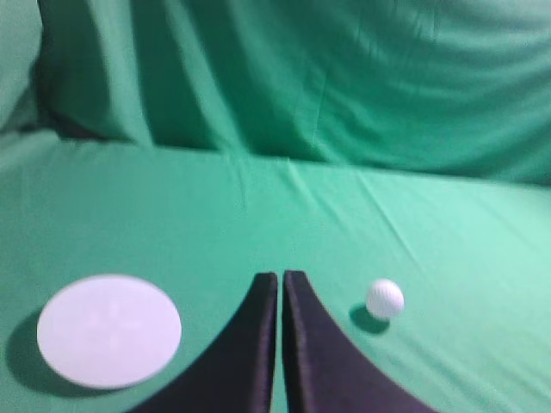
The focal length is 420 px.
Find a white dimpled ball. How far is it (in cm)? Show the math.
Pixel: (385, 297)
Edge pixels: (385, 280), (385, 319)
Size in pixels = 319 − 280 = 39 px
Actual size ≈ 4.0 cm
Distance = focal length × actual size ÷ size in pixels = 420 × 4.0 ÷ 39 = 43.1 cm
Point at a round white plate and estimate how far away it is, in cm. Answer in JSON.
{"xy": [109, 329], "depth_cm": 37.5}
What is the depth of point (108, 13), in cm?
61.7
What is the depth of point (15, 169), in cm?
58.7
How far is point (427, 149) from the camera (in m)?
0.867
